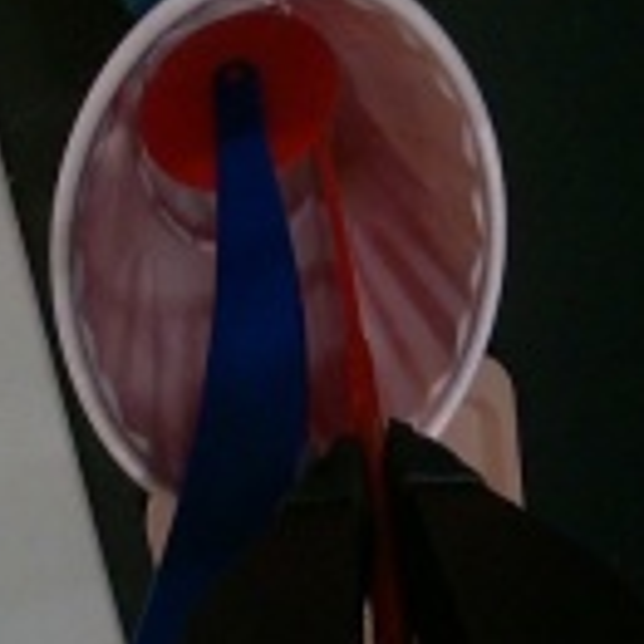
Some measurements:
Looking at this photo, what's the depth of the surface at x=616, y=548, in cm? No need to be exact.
Around 37 centimeters.

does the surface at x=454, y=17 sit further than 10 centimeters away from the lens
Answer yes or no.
yes

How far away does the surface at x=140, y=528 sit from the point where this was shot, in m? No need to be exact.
The depth is 0.30 meters.

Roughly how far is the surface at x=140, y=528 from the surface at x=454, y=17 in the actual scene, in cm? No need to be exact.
approx 19 centimeters

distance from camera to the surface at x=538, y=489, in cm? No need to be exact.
The depth is 35 centimeters.

